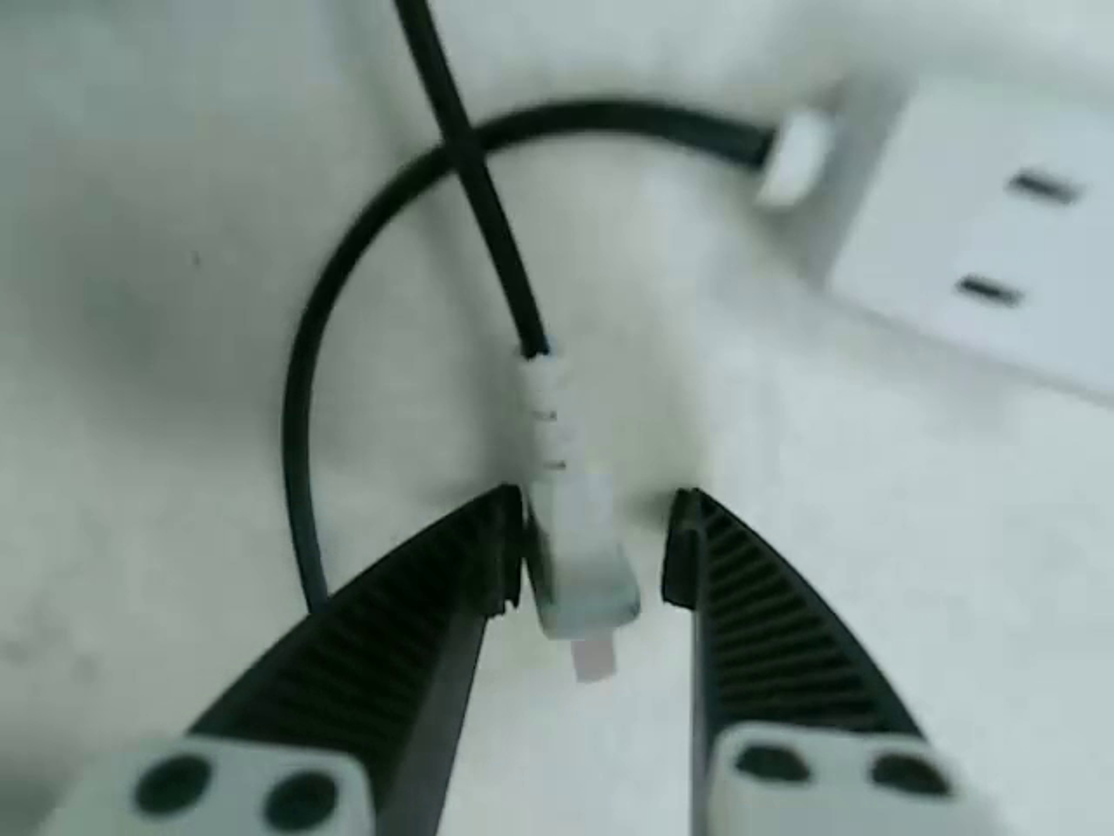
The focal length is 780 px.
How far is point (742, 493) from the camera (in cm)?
11.9
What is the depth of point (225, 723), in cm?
8.1
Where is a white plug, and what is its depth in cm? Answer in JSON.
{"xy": [582, 575], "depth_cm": 11.8}
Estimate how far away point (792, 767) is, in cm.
7.5
